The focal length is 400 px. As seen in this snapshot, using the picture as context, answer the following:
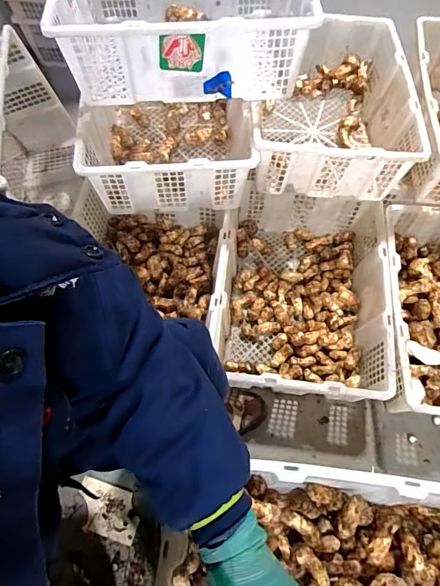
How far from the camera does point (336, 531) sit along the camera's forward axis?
59.4cm

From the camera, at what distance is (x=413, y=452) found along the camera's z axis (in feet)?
2.790

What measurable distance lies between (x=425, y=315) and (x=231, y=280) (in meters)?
0.445

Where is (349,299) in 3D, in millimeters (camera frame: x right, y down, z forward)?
(304, 15, 943)

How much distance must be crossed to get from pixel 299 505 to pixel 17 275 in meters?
0.550

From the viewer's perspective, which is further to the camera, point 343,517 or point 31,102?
point 31,102

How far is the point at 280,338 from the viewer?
0.928 meters

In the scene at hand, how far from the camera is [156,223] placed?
3.448 feet

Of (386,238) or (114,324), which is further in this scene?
(386,238)

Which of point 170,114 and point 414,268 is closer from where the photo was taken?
point 414,268

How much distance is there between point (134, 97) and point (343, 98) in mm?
570

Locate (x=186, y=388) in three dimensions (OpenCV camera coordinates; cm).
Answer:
(-3.2, 9.2, 38.7)

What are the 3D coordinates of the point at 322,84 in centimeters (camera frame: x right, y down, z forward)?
(26.7, -54.3, 104.6)

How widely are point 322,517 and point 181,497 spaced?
0.351 m

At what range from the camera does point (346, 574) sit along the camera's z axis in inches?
22.91

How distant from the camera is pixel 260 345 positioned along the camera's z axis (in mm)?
937

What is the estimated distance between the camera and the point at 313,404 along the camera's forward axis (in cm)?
89.5

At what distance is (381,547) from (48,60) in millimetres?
1575

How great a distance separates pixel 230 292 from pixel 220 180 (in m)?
0.290

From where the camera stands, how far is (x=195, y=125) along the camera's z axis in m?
1.022

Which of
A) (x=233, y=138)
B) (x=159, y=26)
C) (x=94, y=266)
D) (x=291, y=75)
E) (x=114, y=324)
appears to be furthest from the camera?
(x=233, y=138)

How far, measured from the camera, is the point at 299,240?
1061 mm

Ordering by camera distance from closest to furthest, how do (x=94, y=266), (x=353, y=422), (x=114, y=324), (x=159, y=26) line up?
(x=94, y=266), (x=114, y=324), (x=159, y=26), (x=353, y=422)
